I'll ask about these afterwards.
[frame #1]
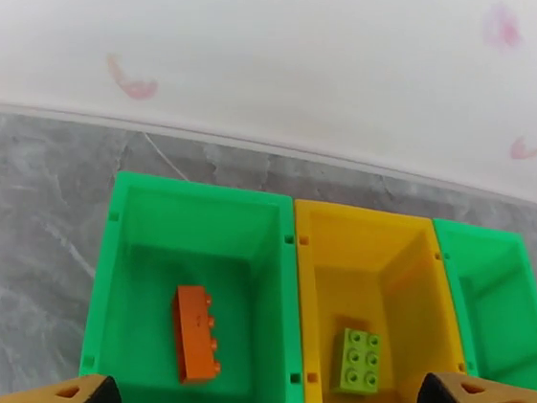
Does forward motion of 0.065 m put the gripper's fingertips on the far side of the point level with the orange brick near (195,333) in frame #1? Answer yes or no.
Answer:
no
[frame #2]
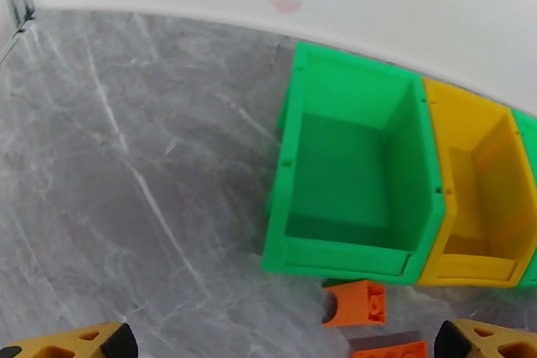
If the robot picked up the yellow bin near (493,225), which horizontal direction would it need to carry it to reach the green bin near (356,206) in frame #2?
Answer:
left
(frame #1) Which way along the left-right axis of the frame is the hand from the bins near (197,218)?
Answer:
right
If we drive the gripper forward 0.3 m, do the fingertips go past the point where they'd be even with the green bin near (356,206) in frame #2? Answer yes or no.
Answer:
yes
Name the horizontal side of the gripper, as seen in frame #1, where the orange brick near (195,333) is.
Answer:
left
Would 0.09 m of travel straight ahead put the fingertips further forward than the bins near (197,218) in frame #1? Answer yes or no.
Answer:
no
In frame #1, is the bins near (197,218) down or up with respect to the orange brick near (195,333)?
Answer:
up
